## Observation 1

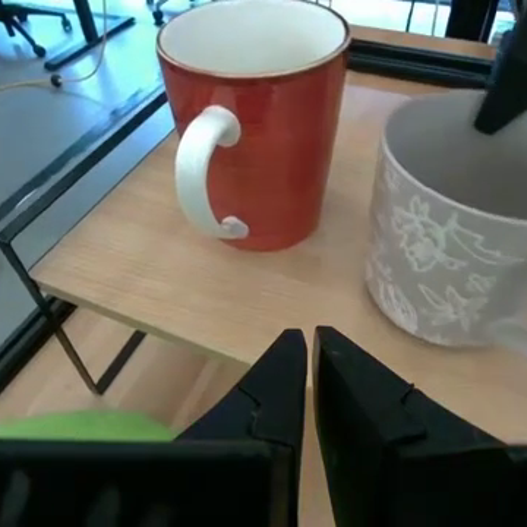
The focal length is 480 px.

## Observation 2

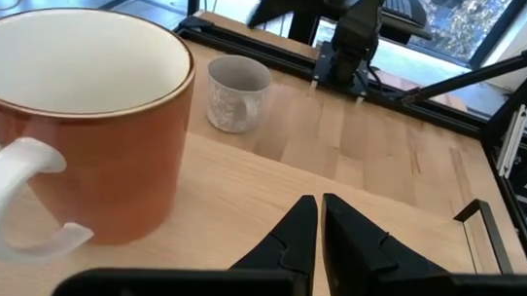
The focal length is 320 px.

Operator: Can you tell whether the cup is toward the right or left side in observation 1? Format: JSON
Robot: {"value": "right"}
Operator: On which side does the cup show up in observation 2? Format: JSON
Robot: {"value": "left"}
